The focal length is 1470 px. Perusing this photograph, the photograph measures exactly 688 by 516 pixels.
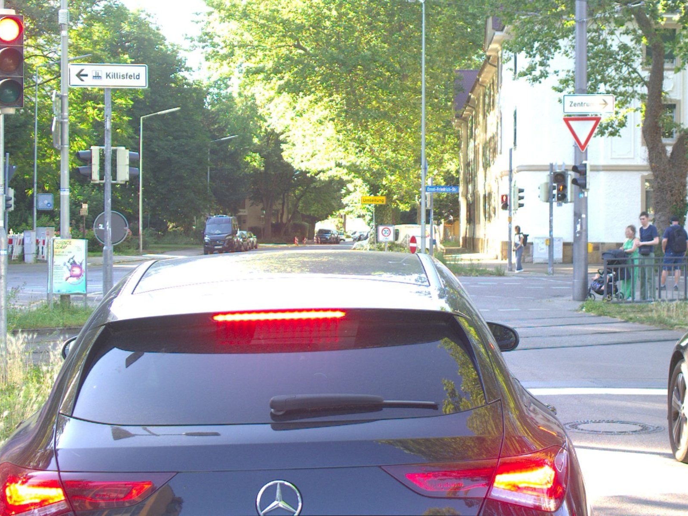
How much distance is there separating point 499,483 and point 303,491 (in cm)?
50

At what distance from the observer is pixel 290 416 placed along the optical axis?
12.3 ft

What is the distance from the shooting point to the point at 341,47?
209 feet

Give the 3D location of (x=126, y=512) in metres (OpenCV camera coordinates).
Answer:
(-0.54, 0.63, 3.66)

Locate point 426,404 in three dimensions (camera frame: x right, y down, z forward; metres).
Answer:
(0.22, 0.38, 3.83)

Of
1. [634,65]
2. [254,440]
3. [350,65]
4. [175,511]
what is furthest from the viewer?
[350,65]

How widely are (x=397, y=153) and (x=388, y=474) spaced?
2400 inches

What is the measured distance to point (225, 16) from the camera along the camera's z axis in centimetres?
6737

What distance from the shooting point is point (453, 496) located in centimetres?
372

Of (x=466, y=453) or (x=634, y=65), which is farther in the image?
(x=634, y=65)

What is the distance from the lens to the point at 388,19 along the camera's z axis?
6273cm

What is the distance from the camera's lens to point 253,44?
216ft

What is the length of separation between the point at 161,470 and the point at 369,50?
6011 centimetres

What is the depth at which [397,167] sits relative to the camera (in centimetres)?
6237

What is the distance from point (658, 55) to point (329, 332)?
4513 cm

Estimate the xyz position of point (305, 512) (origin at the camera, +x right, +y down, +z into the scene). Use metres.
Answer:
(-0.09, 0.61, 3.57)

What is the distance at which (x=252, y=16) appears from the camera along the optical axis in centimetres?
6460

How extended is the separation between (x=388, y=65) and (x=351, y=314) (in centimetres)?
5738

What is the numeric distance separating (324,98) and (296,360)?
66202mm

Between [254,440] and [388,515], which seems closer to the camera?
[388,515]

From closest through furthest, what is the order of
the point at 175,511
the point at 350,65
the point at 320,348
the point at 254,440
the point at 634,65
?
the point at 175,511
the point at 254,440
the point at 320,348
the point at 634,65
the point at 350,65

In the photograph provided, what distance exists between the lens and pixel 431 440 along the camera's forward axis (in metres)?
3.75

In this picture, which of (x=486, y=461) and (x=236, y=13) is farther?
(x=236, y=13)
